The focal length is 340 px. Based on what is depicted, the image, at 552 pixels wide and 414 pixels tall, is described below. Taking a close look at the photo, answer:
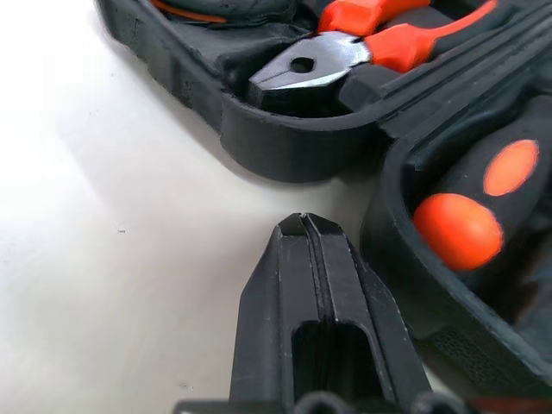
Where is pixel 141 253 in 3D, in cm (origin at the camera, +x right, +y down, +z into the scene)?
(-3.5, 1.2, 9.1)

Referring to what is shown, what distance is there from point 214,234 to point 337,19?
0.09 meters

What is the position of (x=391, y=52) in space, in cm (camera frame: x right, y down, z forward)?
(4.0, -5.3, 11.5)

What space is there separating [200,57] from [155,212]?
4.7 cm

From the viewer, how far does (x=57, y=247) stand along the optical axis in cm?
8.8

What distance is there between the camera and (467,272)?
79 millimetres

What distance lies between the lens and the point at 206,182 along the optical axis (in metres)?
0.11

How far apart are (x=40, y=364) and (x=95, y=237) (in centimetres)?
3.2

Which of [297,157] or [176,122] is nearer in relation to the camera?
[297,157]

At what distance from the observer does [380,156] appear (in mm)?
99

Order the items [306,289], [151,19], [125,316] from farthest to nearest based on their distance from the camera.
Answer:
[151,19]
[125,316]
[306,289]

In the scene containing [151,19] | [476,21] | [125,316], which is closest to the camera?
[125,316]

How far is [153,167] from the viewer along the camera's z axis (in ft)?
0.35

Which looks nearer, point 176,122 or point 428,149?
point 428,149

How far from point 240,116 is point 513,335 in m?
0.07

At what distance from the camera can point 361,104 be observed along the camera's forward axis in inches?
3.96

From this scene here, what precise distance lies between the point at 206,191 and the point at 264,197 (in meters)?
0.02

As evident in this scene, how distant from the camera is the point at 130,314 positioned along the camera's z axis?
0.08 meters

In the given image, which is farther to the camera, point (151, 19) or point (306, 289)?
point (151, 19)

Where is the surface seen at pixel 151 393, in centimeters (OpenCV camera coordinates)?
(-2.7, 4.1, 7.4)

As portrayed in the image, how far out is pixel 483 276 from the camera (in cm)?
8.3

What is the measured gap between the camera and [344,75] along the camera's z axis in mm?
106
